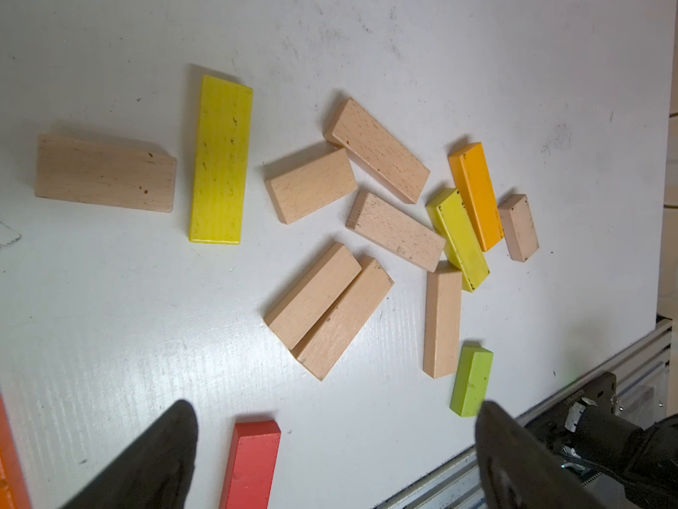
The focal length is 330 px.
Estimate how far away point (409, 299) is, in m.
0.283
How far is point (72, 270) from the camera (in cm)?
17.3
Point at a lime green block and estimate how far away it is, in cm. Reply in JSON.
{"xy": [473, 371], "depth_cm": 31.0}
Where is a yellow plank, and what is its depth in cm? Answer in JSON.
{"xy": [226, 98], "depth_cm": 18.7}
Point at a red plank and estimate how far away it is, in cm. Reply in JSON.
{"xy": [255, 440], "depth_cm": 21.5}
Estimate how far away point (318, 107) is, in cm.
22.8
